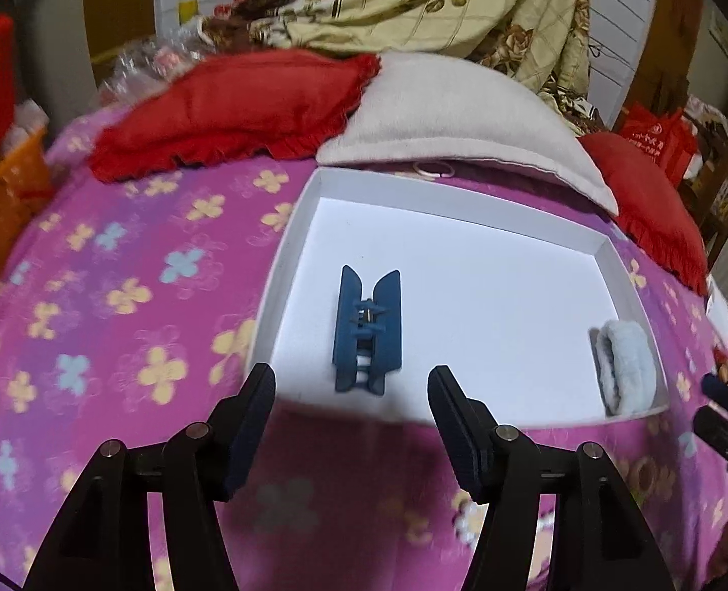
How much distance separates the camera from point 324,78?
32.8 cm

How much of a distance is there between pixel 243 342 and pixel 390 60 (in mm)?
443

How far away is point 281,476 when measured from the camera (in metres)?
0.150

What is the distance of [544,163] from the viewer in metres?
0.314

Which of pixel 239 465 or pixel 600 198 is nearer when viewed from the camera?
pixel 239 465

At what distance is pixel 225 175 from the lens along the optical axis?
1.006 ft

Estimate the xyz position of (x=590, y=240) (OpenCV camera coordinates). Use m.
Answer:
(0.265, -0.064, 0.291)

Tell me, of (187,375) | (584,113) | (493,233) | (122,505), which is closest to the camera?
(122,505)

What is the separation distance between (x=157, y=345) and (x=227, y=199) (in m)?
0.164

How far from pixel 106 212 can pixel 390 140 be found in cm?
33.5

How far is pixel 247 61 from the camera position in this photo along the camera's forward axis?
12.68 inches

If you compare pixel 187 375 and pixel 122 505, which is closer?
pixel 122 505

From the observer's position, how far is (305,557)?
123 millimetres

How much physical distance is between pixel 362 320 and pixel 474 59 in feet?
2.904

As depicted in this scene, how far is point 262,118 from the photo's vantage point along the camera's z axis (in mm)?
314

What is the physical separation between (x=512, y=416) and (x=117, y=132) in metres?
0.568

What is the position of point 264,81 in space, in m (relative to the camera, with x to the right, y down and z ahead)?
(-0.122, -0.270, 0.312)

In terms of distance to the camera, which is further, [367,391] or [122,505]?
[367,391]

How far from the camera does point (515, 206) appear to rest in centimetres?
28.0

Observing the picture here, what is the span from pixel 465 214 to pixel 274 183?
198 millimetres

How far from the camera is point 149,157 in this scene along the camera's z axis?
0.964 feet

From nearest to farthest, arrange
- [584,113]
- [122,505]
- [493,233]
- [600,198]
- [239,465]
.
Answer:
[122,505] → [239,465] → [493,233] → [600,198] → [584,113]

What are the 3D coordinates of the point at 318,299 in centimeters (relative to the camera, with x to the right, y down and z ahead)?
(-3.3, 0.3, 22.3)
